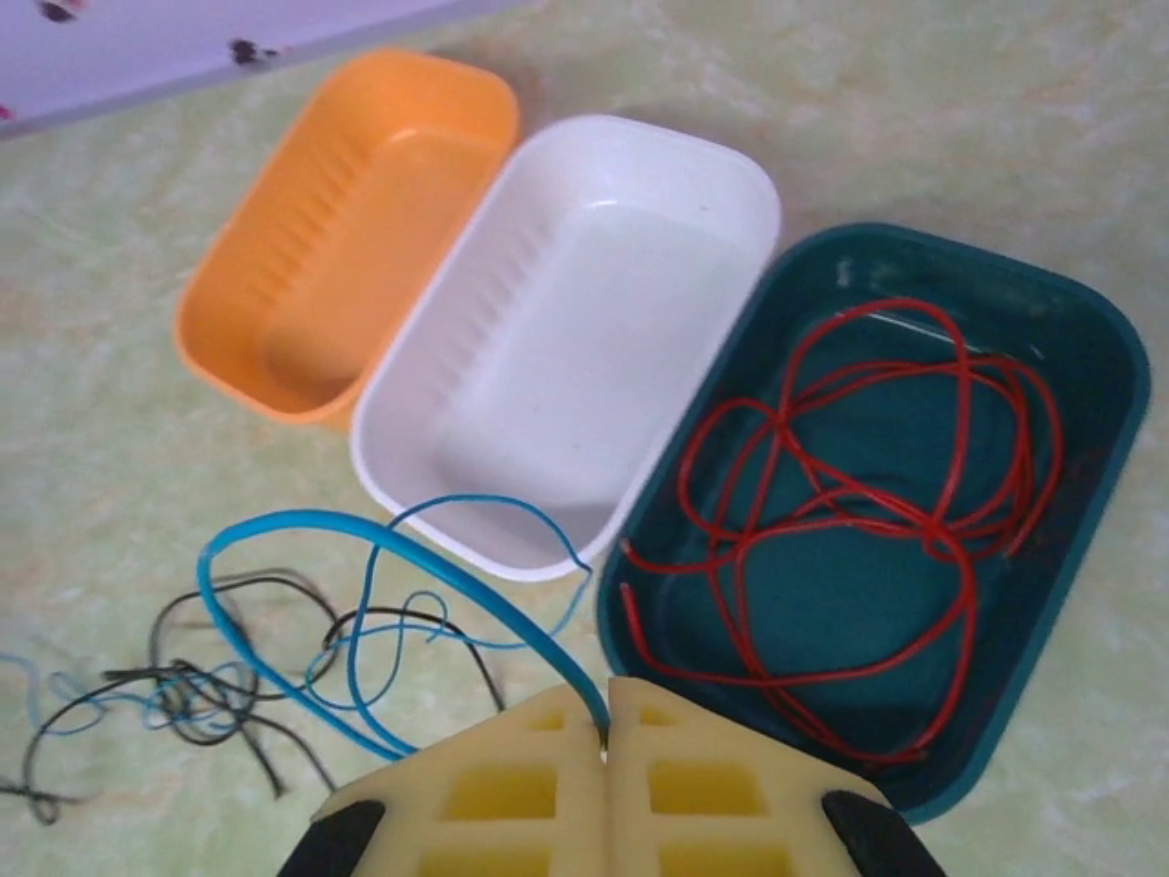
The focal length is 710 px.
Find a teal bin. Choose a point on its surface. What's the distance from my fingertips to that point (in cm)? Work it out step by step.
Where the fingertips would meet: at (602, 718), depth ≈ 9.3 cm
Teal bin: at (1096, 364), depth ≈ 30.3 cm
Ahead = object depth − fingertip depth = 30.3 − 9.3 = 21.0 cm
Right of the fingertips ≈ 21.7 cm
Down from the fingertips ≈ -6.9 cm
Straight-line distance = √(ahead² + right² + down²) = √(21.0² + 21.7² + (-6.9)²) = 31.0 cm
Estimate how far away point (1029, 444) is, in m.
0.335
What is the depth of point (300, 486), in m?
0.456
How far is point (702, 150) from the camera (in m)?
0.371
